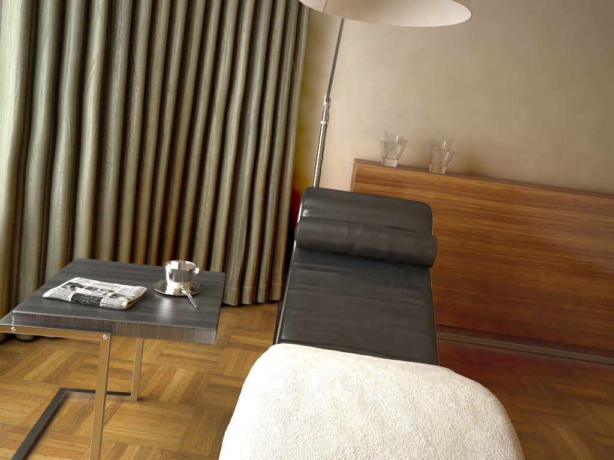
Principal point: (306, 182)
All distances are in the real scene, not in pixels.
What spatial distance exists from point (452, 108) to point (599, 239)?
42.5 inches

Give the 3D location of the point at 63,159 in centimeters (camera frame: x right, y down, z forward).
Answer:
(-101, -10, 220)

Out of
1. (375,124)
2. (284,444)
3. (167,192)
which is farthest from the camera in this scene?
(375,124)

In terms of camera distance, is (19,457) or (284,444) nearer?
(284,444)

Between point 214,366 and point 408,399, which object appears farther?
point 214,366

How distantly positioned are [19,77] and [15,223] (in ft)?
1.99

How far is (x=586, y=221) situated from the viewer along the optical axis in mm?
2797

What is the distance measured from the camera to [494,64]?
3155 mm

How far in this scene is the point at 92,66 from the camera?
7.27ft

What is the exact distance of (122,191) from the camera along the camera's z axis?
2.42 meters

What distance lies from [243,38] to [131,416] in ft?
5.96

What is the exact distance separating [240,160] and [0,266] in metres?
1.24

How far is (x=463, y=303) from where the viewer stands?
2.88m

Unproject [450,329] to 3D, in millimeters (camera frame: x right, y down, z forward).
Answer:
(795, 816, 2931)

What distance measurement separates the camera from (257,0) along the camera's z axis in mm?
2783

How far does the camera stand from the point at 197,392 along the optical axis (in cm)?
205

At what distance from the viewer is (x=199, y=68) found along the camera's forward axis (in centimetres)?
266

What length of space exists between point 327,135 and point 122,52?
1367 millimetres

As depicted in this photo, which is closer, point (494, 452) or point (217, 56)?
point (494, 452)

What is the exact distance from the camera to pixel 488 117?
10.5 feet

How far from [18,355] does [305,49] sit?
204cm

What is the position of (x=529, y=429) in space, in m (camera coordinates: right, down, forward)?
(0.89, 0.98, 2.11)

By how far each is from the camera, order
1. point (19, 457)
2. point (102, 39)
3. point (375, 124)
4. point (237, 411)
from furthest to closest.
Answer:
1. point (375, 124)
2. point (102, 39)
3. point (19, 457)
4. point (237, 411)
